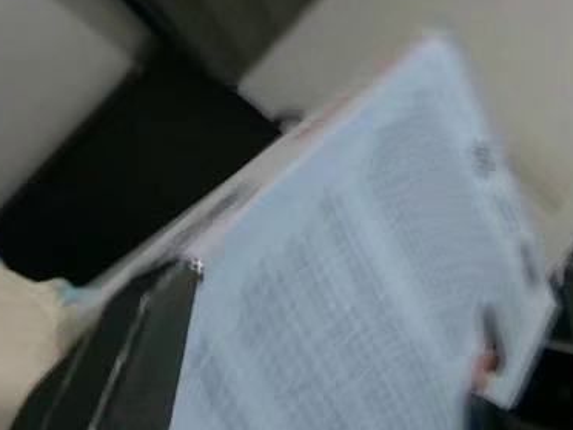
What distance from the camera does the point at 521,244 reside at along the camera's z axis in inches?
10.74

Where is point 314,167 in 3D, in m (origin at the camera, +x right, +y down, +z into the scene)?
(0.009, -0.015, 0.196)

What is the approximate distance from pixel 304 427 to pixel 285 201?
6.4 cm

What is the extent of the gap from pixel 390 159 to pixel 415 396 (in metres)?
0.079

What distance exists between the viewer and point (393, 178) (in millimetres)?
217

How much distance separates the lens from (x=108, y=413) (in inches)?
2.99

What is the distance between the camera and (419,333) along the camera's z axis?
0.212 metres

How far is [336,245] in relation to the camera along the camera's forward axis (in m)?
0.193

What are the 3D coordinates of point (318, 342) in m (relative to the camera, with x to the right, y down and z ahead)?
(0.010, 0.038, 0.190)

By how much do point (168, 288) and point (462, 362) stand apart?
0.155 metres

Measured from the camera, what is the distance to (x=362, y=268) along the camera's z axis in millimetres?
198

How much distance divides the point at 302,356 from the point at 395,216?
0.193 ft

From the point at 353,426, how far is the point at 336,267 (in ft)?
0.159

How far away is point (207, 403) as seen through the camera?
0.159 m

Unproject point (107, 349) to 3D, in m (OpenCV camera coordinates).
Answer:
(-0.023, 0.017, 0.084)

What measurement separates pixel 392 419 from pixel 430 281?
1.93 inches

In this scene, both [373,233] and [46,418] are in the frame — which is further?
[373,233]

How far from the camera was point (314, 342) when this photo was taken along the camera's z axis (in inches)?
7.45

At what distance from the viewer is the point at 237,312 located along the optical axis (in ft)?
0.554
